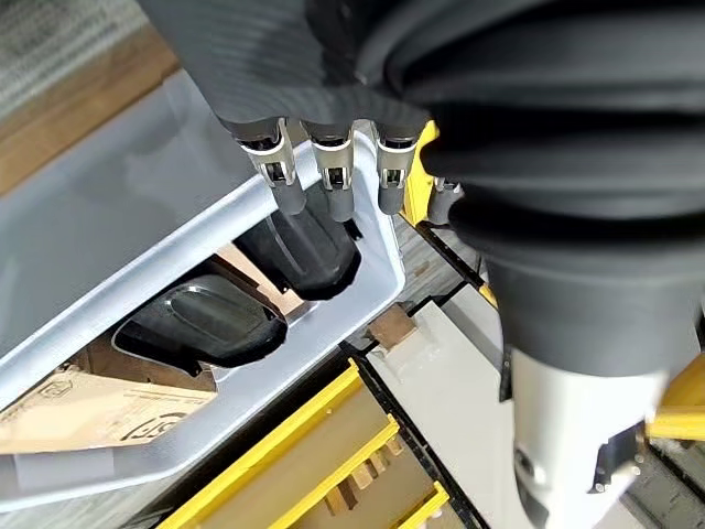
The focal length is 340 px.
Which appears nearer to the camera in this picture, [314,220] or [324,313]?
[314,220]

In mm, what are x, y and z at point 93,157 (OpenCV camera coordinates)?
(-318, -151, 409)

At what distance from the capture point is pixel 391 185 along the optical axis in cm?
15.4

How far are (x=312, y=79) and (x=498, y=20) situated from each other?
4.1 cm

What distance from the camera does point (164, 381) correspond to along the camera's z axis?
43.2 cm

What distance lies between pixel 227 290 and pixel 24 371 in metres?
0.185

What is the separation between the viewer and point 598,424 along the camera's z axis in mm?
64

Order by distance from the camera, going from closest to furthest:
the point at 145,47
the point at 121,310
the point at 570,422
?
the point at 570,422, the point at 121,310, the point at 145,47

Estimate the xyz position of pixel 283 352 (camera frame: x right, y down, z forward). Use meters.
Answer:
(-0.131, 0.117, 0.587)

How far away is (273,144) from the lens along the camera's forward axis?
0.118 metres

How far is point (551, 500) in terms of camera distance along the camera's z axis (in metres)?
0.073

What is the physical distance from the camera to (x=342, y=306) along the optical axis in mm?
588

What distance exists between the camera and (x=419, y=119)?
0.092 m

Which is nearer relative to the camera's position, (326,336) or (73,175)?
(73,175)

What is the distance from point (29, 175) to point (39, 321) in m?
0.225

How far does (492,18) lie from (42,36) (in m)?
0.595

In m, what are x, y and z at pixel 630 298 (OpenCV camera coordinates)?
(0.039, 0.002, 0.049)

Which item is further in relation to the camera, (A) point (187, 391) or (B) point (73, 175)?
(A) point (187, 391)

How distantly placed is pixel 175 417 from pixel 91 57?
498mm

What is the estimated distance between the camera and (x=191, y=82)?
429mm

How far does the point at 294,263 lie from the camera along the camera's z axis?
446 millimetres

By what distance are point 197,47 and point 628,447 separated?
0.376 ft

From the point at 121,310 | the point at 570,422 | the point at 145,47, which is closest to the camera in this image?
the point at 570,422
